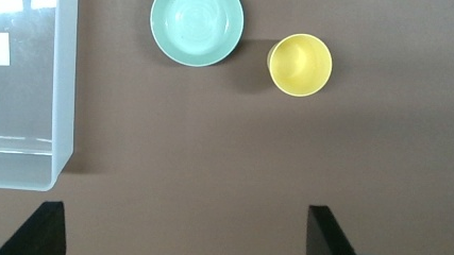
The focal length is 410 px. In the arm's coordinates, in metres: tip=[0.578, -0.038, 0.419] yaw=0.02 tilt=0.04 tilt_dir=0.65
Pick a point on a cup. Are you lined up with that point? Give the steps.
Cup: pixel (300, 60)
Going straight down, the gripper lands at: (197, 97)
Error right in the image ~ 0.142 m
Error up in the image ~ 0.050 m
Image right, in the arm's axes = (cos(yaw), sin(yaw)) = (cos(0.02), sin(0.02)) = (1.000, 0.020)
Image up, in the arm's axes = (-sin(yaw), cos(yaw)) = (-0.020, 1.000)
Move = error right * image right + error up * image up = 0.142 * (1.000, 0.020) + 0.050 * (-0.020, 1.000) = (0.141, 0.053) m
New position = tip + move = (0.578, -0.038) + (0.141, 0.053) = (0.719, 0.015) m
Length of the move = sqrt(0.141**2 + 0.053**2) = 0.151 m
Lined up (within 0.02 m)? 0.151 >= 0.02, so no
